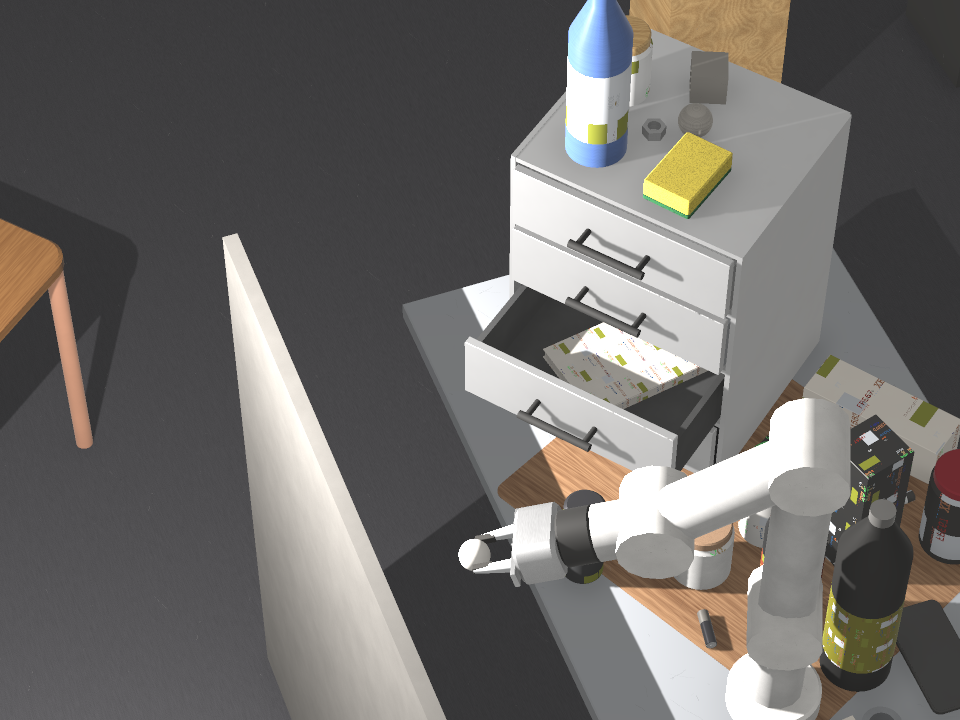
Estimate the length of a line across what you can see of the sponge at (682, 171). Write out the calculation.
True span: about 7.1 cm
Opposite edges: (665, 156), (709, 194)
Apparent span = sqrt((709 - 665)^2 + (194 - 156)^2) = 58 px
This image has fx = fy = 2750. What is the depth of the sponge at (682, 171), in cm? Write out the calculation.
Distance = focal length * true span / apparent span = 2750 * 7.1 / 58 = 336.6 cm
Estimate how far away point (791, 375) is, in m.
3.67
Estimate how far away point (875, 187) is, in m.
4.95
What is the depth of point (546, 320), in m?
3.59
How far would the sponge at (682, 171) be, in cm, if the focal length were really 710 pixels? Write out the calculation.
Distance = focal length * true span / apparent span = 710 * 7.1 / 58 = 86.9 cm
